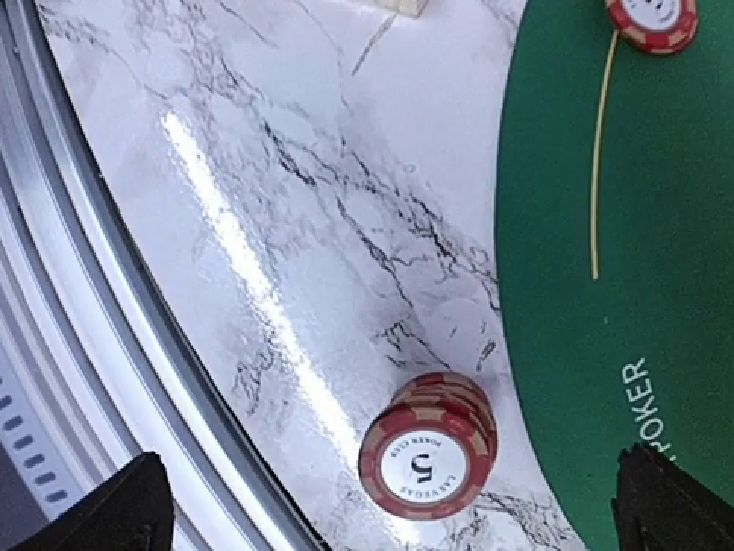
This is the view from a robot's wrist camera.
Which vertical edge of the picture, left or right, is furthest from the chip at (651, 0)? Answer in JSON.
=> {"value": "left"}
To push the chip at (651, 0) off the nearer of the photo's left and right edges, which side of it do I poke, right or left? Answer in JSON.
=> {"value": "left"}
